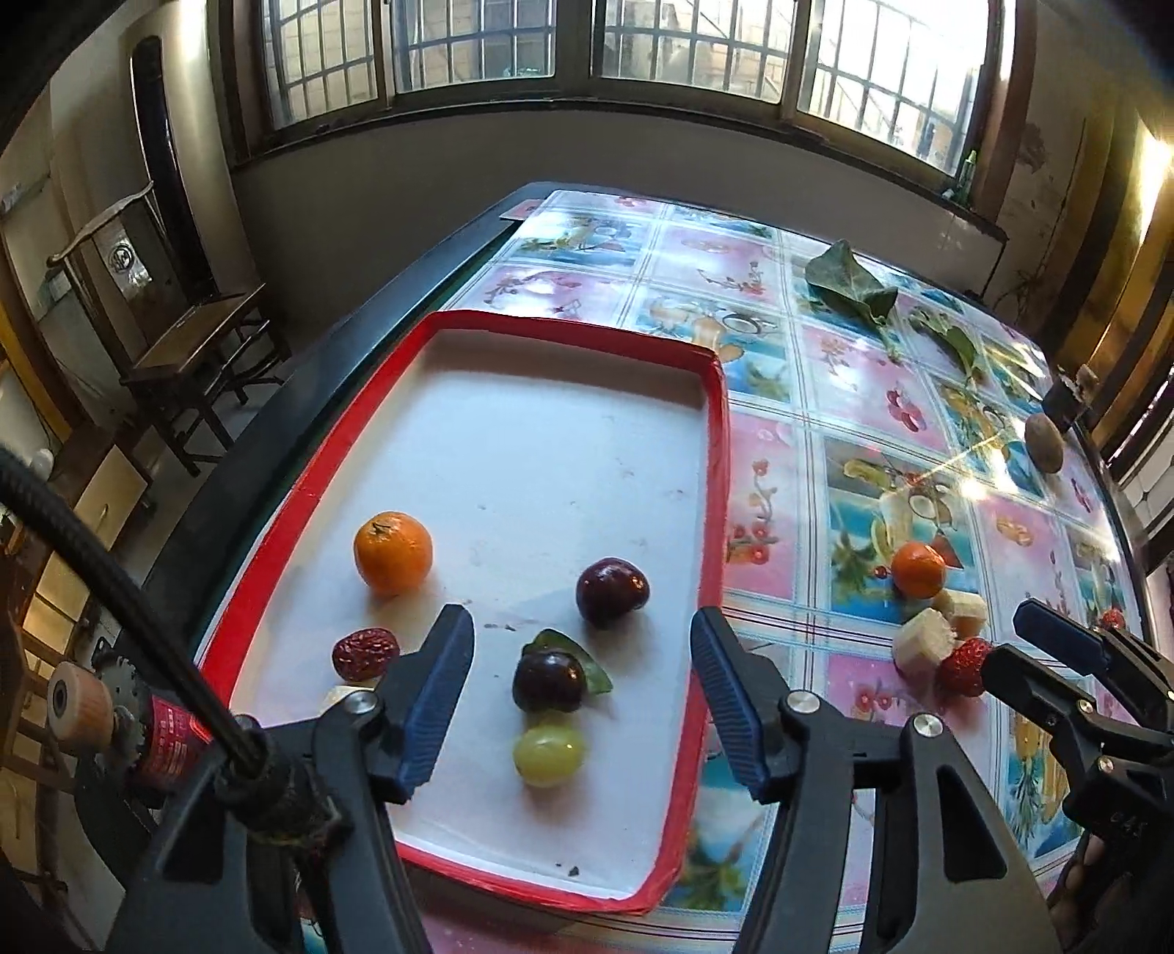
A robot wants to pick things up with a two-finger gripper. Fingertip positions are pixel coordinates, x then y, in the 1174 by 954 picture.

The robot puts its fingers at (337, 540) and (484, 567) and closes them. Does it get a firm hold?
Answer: Yes

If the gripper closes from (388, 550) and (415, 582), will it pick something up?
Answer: No

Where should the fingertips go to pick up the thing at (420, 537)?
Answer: [[350, 599], [453, 532]]

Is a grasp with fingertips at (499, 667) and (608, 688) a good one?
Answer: Yes

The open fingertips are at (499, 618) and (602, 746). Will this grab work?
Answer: No

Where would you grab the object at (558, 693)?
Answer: [[487, 678], [610, 671]]

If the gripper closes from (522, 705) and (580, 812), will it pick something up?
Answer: No

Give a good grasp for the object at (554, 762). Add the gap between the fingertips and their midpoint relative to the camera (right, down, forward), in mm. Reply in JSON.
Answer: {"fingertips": [[499, 754], [603, 753]], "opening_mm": 39, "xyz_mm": [-12, 97, 150]}

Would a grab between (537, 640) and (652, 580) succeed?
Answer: No

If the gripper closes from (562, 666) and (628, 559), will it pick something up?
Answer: No

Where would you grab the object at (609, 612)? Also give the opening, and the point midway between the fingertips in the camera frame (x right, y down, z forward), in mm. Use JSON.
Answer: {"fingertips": [[552, 586], [670, 613]], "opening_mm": 52, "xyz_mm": [12, 44, 189]}

